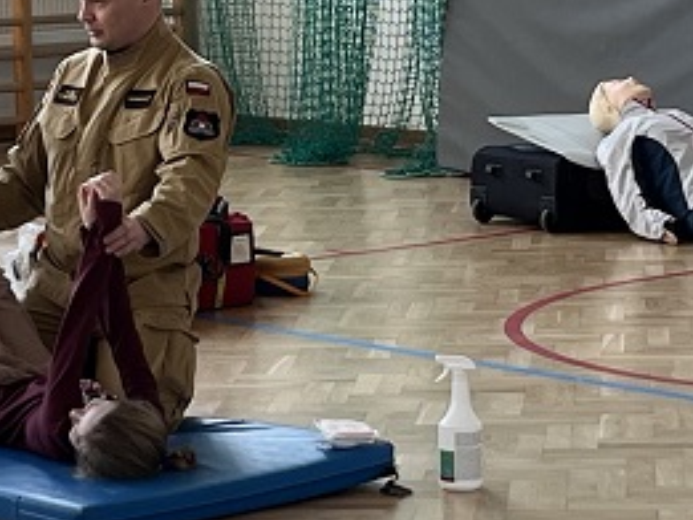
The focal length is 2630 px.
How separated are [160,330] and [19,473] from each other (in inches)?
19.4

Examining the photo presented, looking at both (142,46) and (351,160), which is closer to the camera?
(142,46)

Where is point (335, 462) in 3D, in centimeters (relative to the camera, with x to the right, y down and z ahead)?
(-2, 42, 551)

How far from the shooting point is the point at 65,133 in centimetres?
589

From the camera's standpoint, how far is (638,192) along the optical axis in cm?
947

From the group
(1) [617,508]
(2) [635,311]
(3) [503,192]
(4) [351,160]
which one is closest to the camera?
(1) [617,508]

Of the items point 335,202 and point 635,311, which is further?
point 335,202

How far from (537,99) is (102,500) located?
626 cm

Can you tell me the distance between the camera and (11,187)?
6.05m

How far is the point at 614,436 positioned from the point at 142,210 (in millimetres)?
1336

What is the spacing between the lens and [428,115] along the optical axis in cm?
1164

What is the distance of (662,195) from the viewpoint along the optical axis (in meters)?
9.52

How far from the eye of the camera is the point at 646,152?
9.56 meters

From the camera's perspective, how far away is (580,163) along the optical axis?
31.7 ft

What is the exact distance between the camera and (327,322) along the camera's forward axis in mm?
7784

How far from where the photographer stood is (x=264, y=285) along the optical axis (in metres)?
8.23

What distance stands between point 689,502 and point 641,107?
4.40 metres

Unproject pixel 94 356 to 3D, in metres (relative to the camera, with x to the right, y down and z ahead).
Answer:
(-0.53, 0.20, 5.60)

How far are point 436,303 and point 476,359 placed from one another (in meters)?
0.96

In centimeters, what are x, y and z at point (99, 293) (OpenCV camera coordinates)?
(-51, 7, 544)

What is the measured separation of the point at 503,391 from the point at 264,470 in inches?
54.3

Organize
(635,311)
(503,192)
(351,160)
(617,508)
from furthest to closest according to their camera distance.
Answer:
(351,160), (503,192), (635,311), (617,508)

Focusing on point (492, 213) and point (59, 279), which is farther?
point (492, 213)
